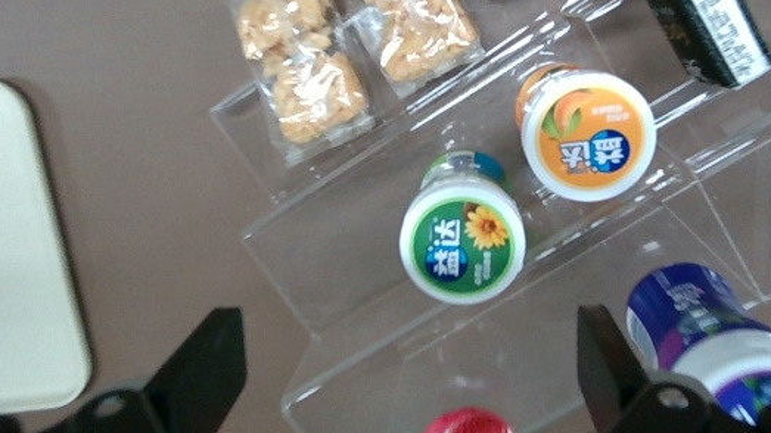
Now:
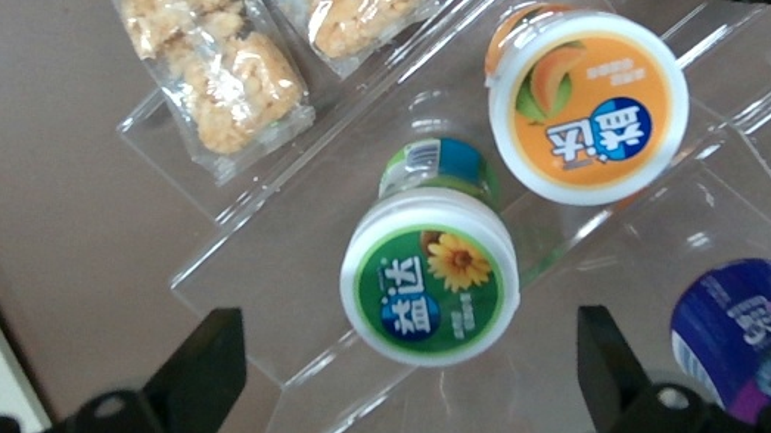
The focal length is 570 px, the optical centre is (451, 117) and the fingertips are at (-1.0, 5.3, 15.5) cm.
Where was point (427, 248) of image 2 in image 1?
[467, 214]
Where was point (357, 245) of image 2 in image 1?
[417, 206]
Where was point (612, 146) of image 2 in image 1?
[602, 162]
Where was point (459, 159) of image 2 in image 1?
[488, 165]
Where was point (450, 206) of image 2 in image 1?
[485, 189]
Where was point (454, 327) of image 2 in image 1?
[475, 275]
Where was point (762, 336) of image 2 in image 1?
[687, 305]
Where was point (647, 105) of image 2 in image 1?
[628, 138]
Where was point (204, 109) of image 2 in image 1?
[288, 105]
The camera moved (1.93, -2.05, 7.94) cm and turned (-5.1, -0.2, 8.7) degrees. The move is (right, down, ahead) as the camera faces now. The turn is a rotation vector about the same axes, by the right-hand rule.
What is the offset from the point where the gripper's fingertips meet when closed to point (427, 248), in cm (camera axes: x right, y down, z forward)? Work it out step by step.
In image 1: (467, 214)
Lens distortion: small
With the camera's turn undone = (467, 214) rotated by (5.1, 0.2, -8.7) degrees = (479, 159)
Parallax in y = 159 - 248 = -89 px
Pixels from centre = 159 - 117 = 42 px
Depth = (focal length * move down - pixels from centre * move ahead) / parallax = (570 * (-2.05) - 42 * 7.94) / (-89) = (-1168.5 - 333.48) / (-89) = -1501.98 / (-89) = 16.9 cm
Right of the camera = (x - centre x) * depth / focal length = (427 - 451) * 16.9 / 570 = -0.7 cm
Down from the camera = (y - centre y) * depth / focal length = (248 - 117) * 16.9 / 570 = 3.9 cm
Offset = (right, down, depth) - fingertips = (-0.7, 3.9, 16.9) - (-1.0, 5.3, 15.5) = (0.3, -1.4, 1.4) cm
Is that point where the fingertips would close? no
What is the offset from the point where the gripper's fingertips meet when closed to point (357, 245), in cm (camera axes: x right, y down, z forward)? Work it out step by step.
In image 1: (417, 206)
Lens distortion: small
With the camera's turn undone = (417, 206) rotated by (5.1, 0.2, -8.7) degrees = (429, 159)
Parallax in y = 159 - 245 = -86 px
Pixels from centre = 159 - 117 = 42 px
Depth = (focal length * move down - pixels from centre * move ahead) / parallax = (570 * (-2.05) - 42 * 7.94) / (-86) = (-1168.5 - 333.48) / (-86) = -1501.98 / (-86) = 17.5 cm
Right of the camera = (x - centre x) * depth / focal length = (357 - 451) * 17.5 / 570 = -2.9 cm
Down from the camera = (y - centre y) * depth / focal length = (245 - 117) * 17.5 / 570 = 3.9 cm
Offset = (right, down, depth) - fingertips = (-2.9, 3.9, 17.5) - (-1.0, 5.3, 15.5) = (-1.9, -1.4, 2.0) cm
Is that point where the fingertips would close? no
